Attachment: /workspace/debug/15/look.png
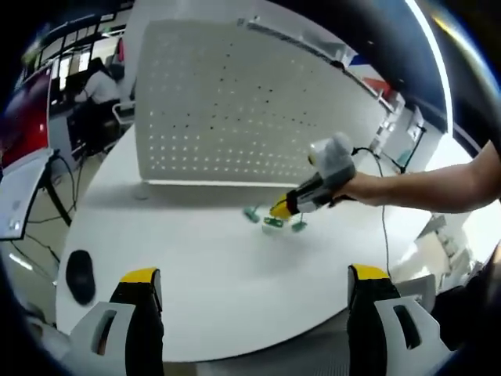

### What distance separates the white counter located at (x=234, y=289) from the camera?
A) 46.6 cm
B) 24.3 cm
B

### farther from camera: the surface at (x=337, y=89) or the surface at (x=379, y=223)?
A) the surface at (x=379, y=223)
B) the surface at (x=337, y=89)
A

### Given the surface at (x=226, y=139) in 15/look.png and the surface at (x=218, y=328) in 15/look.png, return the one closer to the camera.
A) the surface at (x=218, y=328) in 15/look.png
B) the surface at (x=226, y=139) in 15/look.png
A

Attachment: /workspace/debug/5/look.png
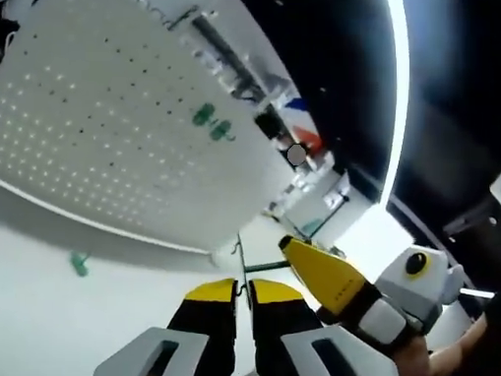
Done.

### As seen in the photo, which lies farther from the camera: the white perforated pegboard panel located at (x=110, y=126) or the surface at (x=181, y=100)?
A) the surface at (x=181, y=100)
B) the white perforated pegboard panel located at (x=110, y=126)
A

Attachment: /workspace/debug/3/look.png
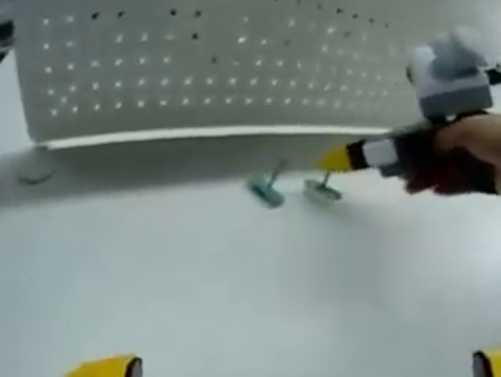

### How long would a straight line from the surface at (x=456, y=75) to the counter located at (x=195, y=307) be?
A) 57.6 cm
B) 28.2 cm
B

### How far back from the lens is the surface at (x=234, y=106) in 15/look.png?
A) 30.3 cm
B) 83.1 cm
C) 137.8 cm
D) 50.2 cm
A

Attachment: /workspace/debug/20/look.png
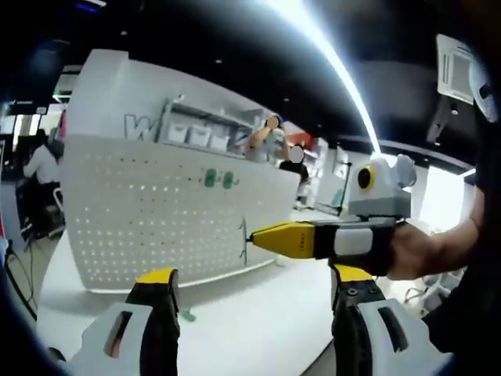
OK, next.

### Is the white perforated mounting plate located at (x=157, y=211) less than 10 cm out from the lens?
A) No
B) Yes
A

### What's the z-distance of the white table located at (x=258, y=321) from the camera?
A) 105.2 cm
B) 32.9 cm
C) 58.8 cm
B

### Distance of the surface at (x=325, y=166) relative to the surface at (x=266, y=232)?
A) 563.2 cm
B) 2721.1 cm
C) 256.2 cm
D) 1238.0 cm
A

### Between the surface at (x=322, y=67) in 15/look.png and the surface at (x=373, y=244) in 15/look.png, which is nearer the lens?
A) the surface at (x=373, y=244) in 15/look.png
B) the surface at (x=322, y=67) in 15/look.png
B

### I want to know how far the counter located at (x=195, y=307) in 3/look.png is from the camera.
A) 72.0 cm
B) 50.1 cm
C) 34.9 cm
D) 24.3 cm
D

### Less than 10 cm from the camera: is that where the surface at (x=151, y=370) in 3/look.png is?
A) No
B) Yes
A

